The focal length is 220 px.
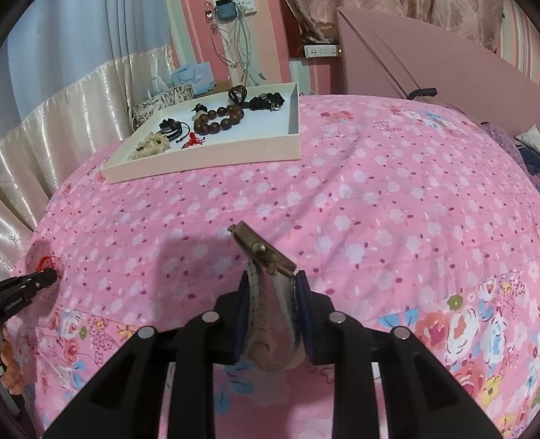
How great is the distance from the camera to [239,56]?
0.803 meters

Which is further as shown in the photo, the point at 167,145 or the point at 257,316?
the point at 167,145

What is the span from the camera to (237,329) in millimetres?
72

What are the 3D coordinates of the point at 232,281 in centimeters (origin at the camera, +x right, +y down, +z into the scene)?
(-2.8, 4.6, 15.6)

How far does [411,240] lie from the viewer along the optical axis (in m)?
0.150

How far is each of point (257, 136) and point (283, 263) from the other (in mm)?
242

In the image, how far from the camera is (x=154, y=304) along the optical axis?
150 mm

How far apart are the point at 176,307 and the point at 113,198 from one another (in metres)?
0.228

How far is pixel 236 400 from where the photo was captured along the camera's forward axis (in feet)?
0.318

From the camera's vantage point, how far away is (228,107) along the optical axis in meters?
0.364

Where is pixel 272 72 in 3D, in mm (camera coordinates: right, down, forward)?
(11, -699, 861)

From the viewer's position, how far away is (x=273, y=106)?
34.9 cm

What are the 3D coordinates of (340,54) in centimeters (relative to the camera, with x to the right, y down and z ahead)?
(31.2, -73.6, 72.2)

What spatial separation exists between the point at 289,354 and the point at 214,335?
1.58 inches

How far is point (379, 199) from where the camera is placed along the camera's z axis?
0.184m

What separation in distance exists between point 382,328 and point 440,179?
18.0 centimetres

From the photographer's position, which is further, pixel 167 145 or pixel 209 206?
pixel 167 145

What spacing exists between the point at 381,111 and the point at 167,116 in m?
0.458

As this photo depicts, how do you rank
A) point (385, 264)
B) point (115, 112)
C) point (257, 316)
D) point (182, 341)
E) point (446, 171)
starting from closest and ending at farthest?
point (182, 341)
point (257, 316)
point (385, 264)
point (446, 171)
point (115, 112)

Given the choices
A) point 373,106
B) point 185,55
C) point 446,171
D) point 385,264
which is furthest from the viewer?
point 185,55

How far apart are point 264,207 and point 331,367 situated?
5.76 inches

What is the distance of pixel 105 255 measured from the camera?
0.635 feet

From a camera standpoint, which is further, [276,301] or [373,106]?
[373,106]
